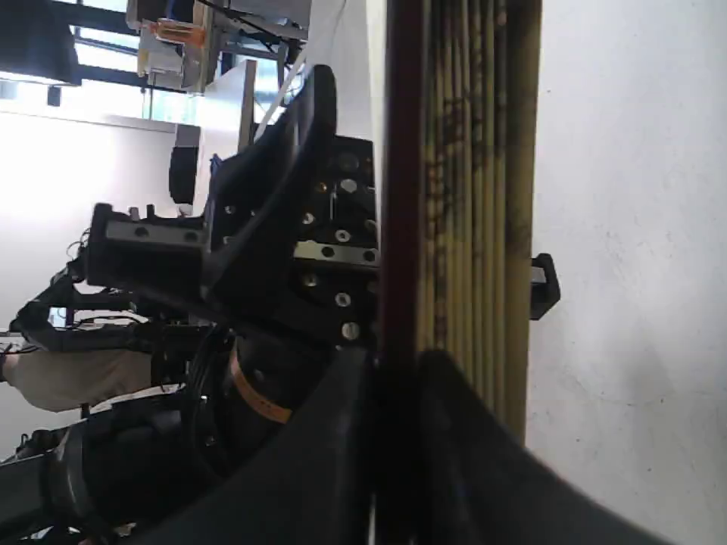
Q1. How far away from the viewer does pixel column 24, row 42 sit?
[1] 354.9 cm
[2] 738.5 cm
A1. 1

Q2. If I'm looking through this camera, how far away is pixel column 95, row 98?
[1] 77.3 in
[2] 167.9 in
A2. 2

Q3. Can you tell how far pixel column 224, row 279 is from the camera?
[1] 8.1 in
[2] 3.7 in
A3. 1

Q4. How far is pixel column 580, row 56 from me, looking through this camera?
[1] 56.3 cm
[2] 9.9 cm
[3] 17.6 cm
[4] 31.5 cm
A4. 4

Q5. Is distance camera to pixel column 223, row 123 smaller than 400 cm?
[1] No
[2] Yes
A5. 2

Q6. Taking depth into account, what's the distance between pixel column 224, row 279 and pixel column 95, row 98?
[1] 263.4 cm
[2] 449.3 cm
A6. 2

